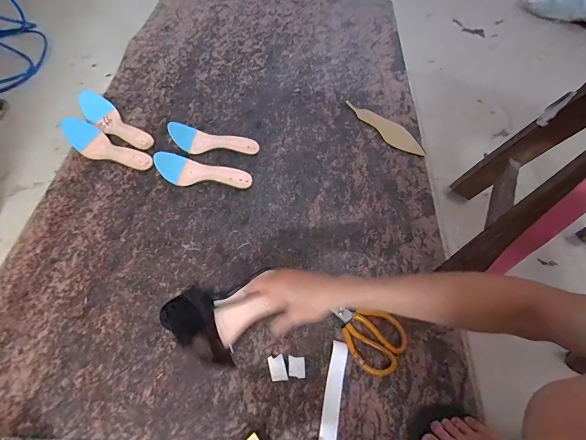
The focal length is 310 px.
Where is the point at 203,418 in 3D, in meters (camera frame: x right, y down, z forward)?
(-0.145, 0.323, 0.498)

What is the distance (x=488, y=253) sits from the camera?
0.503m

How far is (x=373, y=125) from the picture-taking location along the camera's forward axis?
33.94 inches

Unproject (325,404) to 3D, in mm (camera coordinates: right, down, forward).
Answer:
(56, 314, 521)

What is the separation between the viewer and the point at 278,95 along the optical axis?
0.911 meters

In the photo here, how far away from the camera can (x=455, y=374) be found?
55.8cm

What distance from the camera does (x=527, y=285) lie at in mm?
364

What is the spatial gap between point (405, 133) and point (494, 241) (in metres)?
0.450

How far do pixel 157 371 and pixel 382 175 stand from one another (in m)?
0.646

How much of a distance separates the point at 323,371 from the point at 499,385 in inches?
15.95

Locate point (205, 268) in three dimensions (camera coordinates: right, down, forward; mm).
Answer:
(-181, 101, 631)

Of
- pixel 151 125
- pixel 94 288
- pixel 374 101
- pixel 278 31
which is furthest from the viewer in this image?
pixel 278 31

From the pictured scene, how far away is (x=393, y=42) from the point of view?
1.068m

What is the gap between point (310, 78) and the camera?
96.0cm

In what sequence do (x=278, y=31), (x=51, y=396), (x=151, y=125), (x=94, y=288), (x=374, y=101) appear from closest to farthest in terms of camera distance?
(x=51, y=396) < (x=94, y=288) < (x=151, y=125) < (x=374, y=101) < (x=278, y=31)

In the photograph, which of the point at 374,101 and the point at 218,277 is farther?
the point at 374,101

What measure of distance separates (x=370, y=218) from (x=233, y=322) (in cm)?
39.8

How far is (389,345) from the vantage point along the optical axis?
1.858ft

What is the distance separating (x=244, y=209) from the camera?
70.5cm

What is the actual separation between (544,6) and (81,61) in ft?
5.598

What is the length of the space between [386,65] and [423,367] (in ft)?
2.925

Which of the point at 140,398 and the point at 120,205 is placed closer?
the point at 140,398
